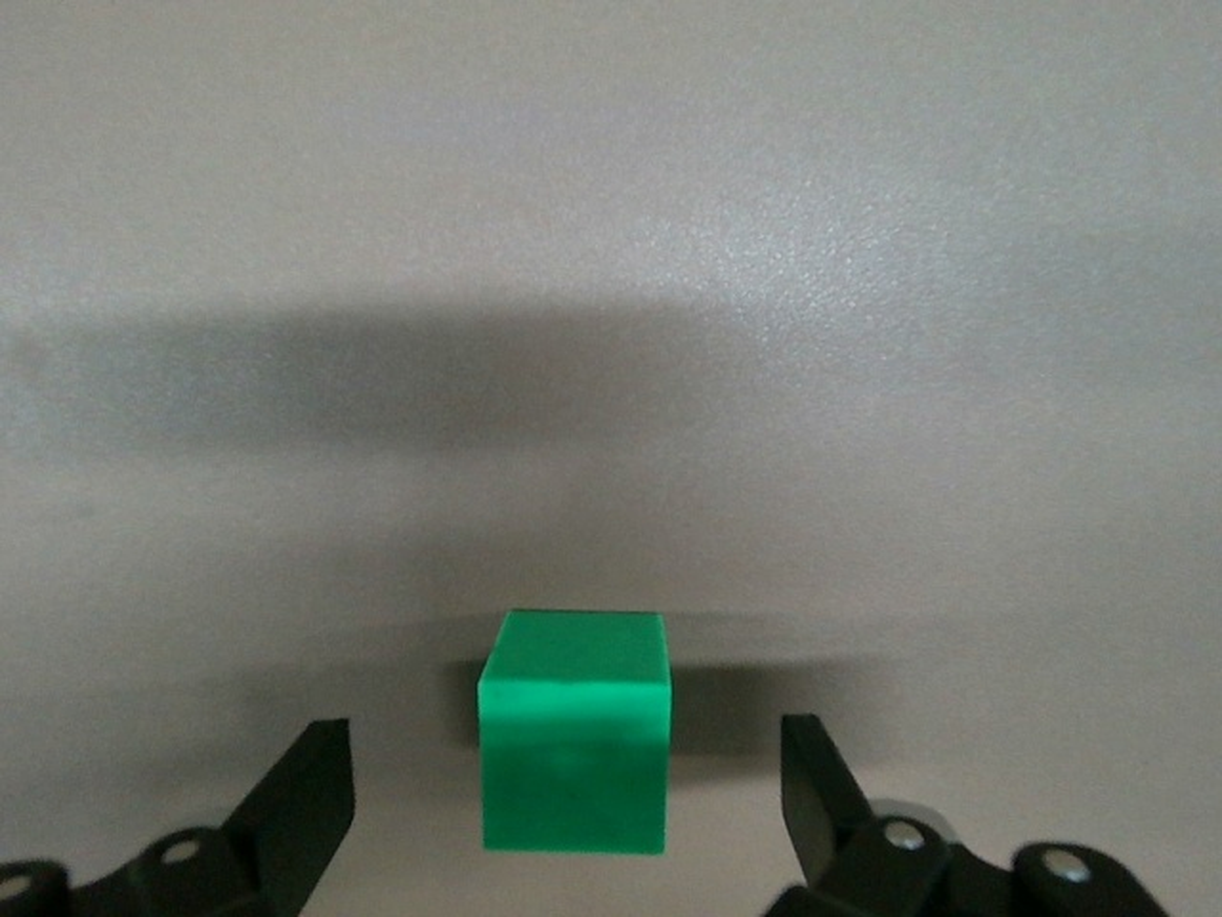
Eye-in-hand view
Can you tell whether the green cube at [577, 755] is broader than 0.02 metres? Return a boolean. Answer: true
